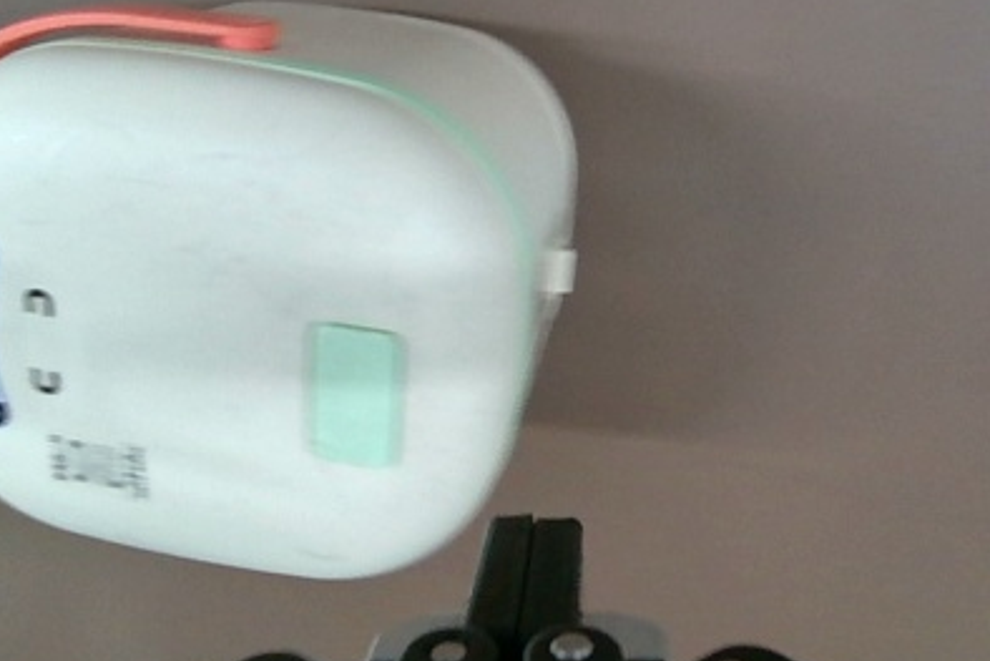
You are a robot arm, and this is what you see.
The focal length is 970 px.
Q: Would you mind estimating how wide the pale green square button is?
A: about 1.1 inches
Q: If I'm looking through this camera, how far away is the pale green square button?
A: about 10.7 inches
